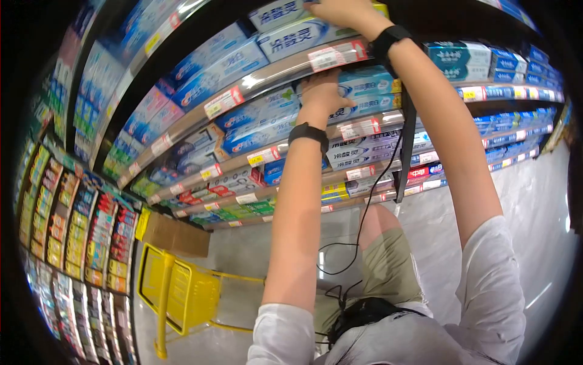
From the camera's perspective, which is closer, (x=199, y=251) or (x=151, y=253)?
(x=151, y=253)

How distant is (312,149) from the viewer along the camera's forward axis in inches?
9.83

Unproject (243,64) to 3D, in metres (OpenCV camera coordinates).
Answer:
(-0.098, -0.220, 0.273)

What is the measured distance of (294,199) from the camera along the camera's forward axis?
0.746 feet

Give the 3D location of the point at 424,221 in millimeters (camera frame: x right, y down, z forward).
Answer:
(566, 156, 684)

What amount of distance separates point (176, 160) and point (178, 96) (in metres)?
0.320

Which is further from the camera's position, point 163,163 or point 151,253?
point 151,253

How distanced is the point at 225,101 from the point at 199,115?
89 millimetres

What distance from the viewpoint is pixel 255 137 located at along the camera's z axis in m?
0.456

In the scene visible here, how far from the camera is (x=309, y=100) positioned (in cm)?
30.1

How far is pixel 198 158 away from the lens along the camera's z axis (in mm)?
518

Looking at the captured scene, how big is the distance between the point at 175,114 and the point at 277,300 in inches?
17.25

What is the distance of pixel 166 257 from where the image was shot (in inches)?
14.56

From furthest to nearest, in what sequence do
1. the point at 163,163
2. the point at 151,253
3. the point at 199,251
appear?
1. the point at 199,251
2. the point at 151,253
3. the point at 163,163

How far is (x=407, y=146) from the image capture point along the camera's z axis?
0.457m

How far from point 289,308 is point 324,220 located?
78.2 cm

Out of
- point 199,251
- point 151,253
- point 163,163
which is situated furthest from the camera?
point 199,251

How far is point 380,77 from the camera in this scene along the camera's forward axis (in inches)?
11.90

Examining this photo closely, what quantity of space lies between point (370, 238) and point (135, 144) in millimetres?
806

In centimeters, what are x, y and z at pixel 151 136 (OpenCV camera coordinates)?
(-41.4, -14.2, 39.4)

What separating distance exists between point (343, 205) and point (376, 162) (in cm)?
29.7

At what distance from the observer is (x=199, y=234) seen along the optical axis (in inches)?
41.48
